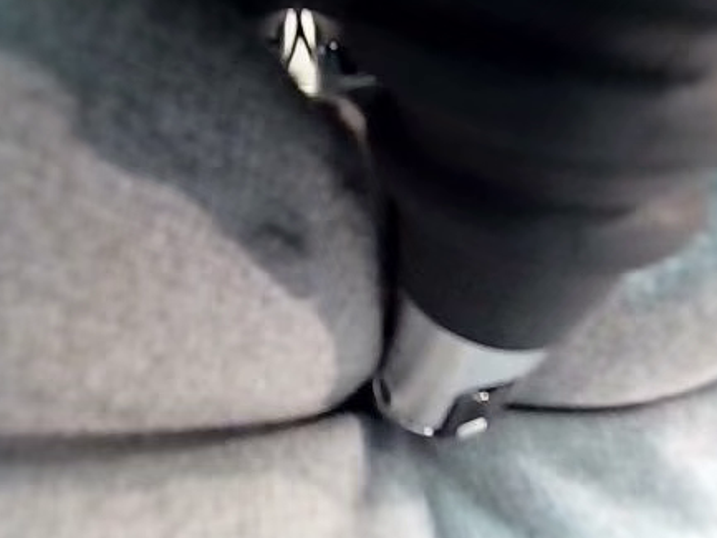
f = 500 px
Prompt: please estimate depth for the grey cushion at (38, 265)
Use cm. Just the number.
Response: 5.6

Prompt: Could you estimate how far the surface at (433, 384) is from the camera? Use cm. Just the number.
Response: 8.0

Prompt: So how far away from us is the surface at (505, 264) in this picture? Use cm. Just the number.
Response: 6.3

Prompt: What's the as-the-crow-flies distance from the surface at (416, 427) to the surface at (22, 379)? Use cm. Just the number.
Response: 5.9

